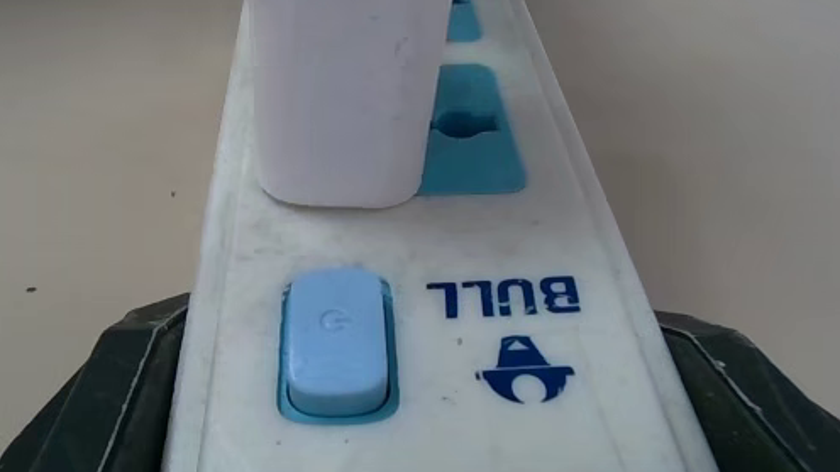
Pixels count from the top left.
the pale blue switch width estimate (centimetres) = 1
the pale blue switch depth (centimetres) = 7
